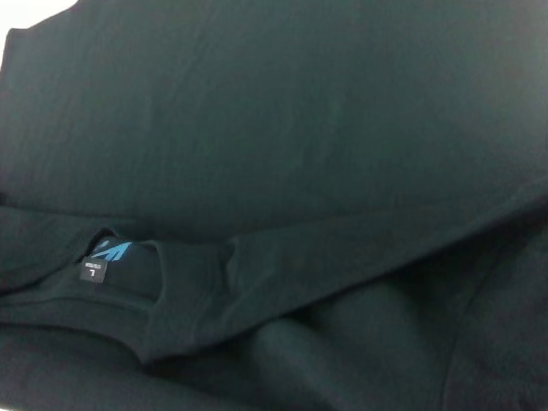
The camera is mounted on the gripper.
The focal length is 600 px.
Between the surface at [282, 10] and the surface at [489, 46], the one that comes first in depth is the surface at [489, 46].
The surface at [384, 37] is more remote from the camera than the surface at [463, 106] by 47 millimetres.
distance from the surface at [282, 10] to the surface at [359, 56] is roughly 78 millimetres
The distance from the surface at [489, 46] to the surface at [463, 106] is 36 millimetres.
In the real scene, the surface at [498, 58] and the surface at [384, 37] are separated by 73 millimetres, point to point.
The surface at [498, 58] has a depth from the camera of 309 millimetres.
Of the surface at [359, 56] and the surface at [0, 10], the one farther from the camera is the surface at [0, 10].
